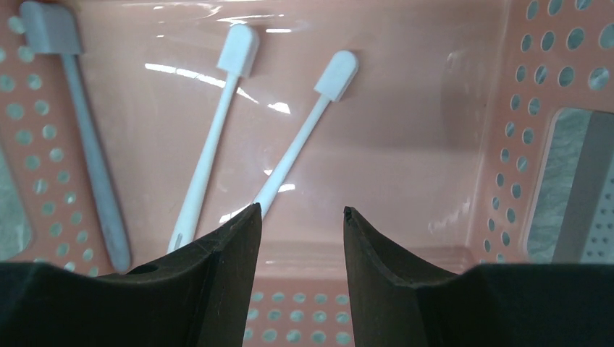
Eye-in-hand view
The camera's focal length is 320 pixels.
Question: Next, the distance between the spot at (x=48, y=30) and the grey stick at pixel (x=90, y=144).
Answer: 7.0 centimeters

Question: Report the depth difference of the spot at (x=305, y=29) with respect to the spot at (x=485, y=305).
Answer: The spot at (x=305, y=29) sits 14.6 centimeters further back.

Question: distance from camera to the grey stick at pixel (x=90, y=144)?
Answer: Looks like 20.7 centimeters.

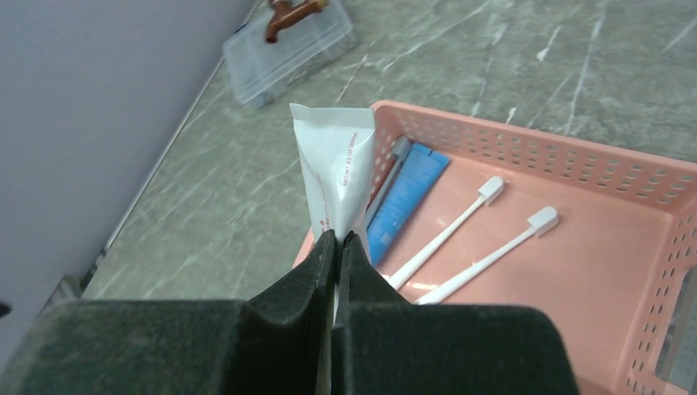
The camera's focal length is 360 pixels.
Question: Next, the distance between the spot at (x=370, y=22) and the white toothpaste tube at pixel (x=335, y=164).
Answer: 46.4 centimeters

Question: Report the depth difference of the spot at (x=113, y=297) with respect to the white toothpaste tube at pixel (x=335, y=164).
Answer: The spot at (x=113, y=297) sits 44.4 centimeters further back.

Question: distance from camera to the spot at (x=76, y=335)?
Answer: Looks like 3.2 centimeters.

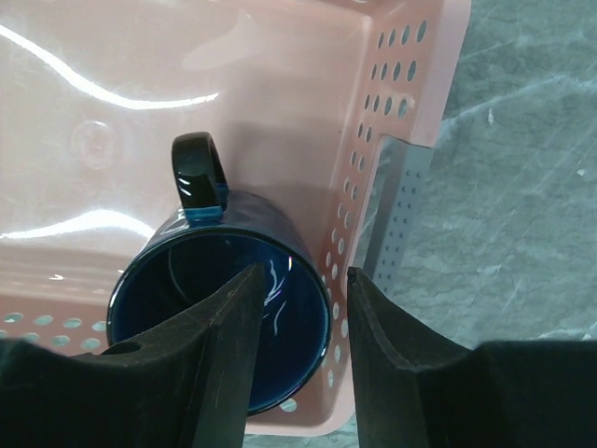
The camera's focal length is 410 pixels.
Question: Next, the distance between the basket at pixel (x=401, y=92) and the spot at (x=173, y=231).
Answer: 10.6 centimeters

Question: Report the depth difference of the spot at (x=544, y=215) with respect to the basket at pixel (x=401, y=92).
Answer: The spot at (x=544, y=215) sits 9.8 centimeters further back.

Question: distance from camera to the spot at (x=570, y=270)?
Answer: Looks like 27.7 centimeters.

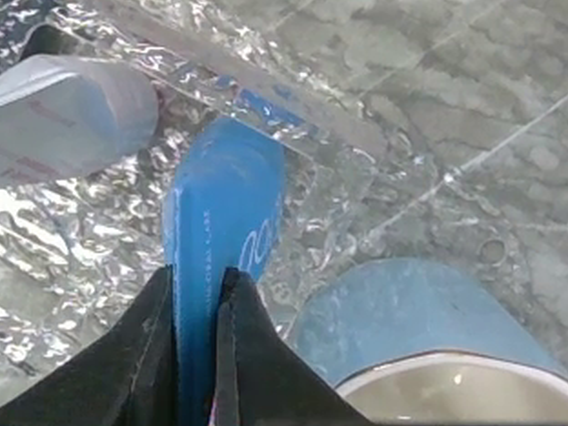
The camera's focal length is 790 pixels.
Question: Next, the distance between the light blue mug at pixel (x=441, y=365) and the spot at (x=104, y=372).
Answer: 9.2 centimeters

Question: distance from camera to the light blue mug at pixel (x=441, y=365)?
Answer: Looks like 16.6 centimeters.

